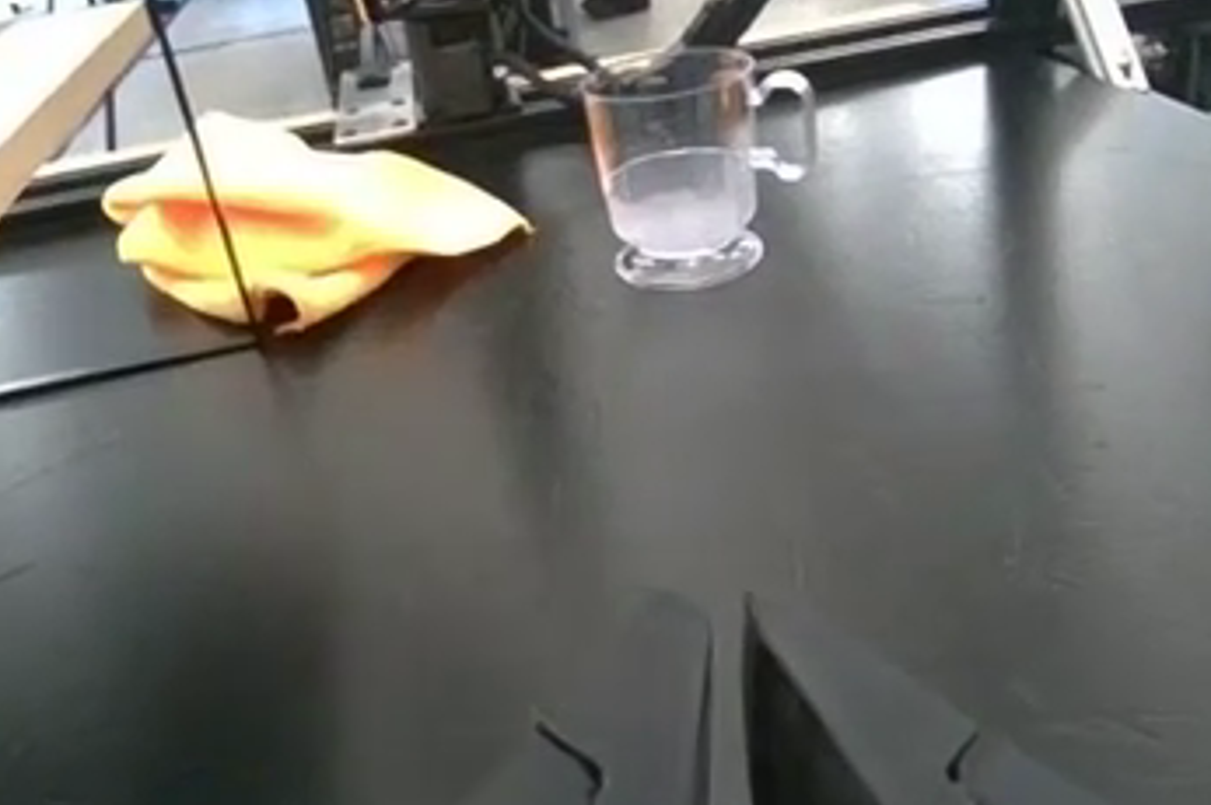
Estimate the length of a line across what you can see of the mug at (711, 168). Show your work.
Actual span ≈ 10.1 cm
Endpoints: (687, 49), (734, 275)
Span in pixels = √((734 - 687)² + (275 - 49)²) = 231 px
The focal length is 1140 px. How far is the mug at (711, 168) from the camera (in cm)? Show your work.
Distance from the camera = focal length × actual span / span in pixels = 1140 × 10.1 / 231 = 49.8 cm
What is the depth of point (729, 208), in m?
0.480
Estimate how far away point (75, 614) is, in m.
0.349
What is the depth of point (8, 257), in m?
0.634
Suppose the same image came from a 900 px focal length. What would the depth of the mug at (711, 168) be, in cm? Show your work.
Distance from the camera = focal length × actual span / span in pixels = 900 × 10.1 / 231 = 39.4 cm
